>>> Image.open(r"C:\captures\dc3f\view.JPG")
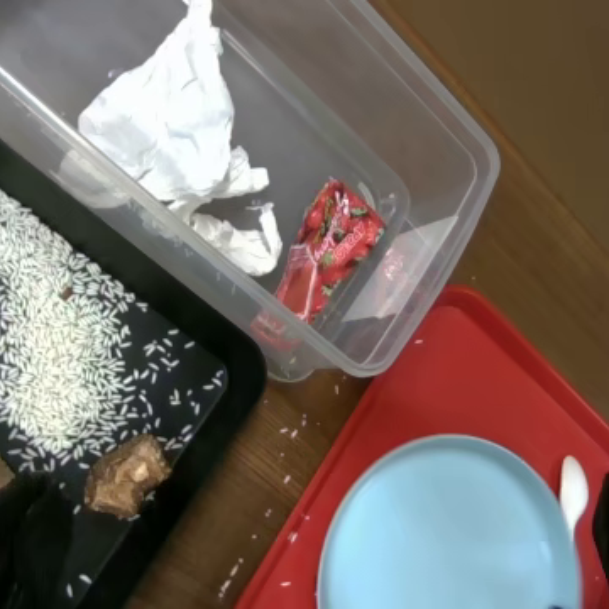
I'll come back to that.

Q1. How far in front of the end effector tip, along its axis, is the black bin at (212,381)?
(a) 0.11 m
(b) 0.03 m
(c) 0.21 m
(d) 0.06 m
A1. (c)

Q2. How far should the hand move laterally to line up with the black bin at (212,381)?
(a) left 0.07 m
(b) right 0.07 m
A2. (a)

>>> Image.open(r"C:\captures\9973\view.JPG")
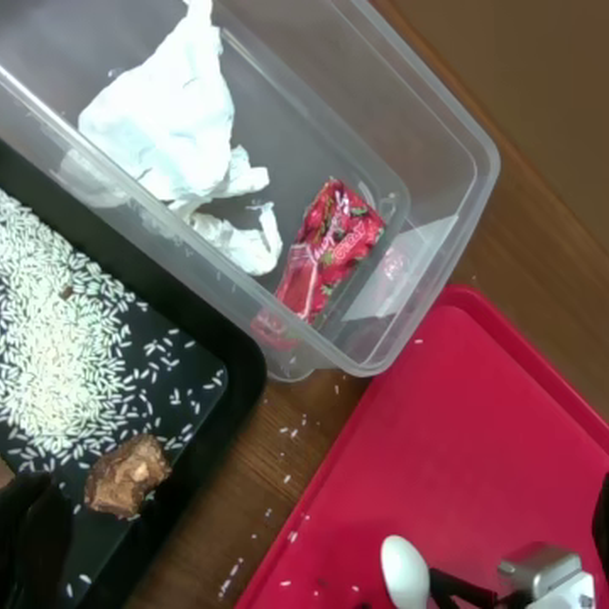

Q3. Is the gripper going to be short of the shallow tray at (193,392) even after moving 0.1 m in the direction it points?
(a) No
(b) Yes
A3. (b)

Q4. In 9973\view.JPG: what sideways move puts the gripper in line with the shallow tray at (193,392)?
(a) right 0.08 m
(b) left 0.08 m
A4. (b)

